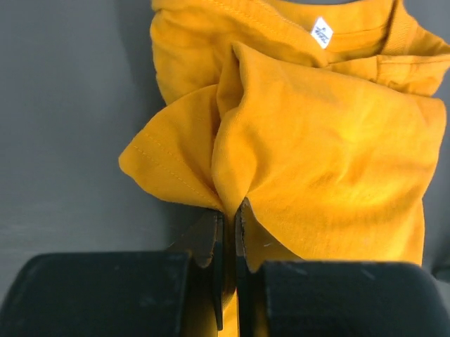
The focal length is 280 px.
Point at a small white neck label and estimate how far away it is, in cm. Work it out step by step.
Position in the image: (322, 31)
Edges: (314, 24), (329, 41)
Span in the image = √((329 − 314)² + (41 − 24)²) = 23 px
Actual span ≈ 1.3 cm
Distance = focal length × actual span / span in the image = 280 × 1.3 / 23 = 15.8 cm
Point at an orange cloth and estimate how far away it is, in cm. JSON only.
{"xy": [325, 136], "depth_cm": 14.6}
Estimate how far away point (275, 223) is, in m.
0.143
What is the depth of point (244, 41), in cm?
13.7
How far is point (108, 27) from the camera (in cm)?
12.6
